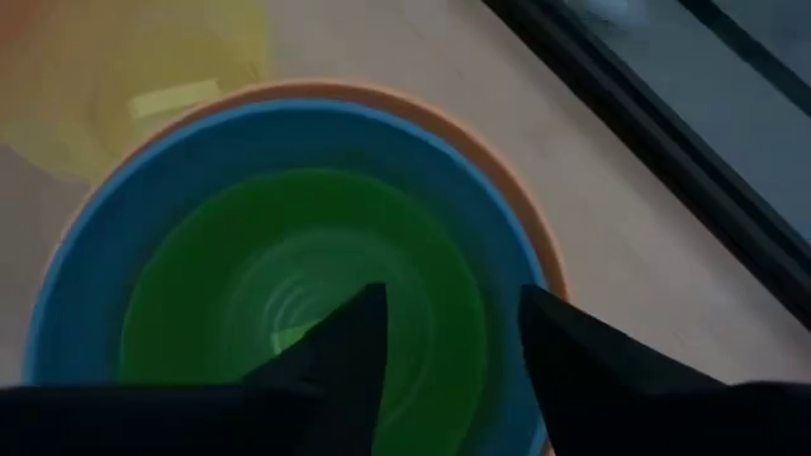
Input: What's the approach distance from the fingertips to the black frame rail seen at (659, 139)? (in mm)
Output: Roughly 120mm ahead of the tips.
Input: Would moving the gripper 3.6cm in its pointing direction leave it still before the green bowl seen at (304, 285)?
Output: Yes
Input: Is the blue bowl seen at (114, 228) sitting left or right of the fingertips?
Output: Pretty sure it's left.
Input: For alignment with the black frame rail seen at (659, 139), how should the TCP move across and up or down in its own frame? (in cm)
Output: The gripper should go 12.0cm to the right and 2.5cm up.
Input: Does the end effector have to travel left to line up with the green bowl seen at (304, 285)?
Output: Yes
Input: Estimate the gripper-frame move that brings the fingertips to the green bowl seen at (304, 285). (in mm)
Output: The fingertips will meet the green bowl seen at (304, 285) after a gripper-frame move of 56mm to the left, 31mm down and 64mm forward.
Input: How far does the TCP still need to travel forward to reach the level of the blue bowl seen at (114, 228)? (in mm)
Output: Around 20mm to go.
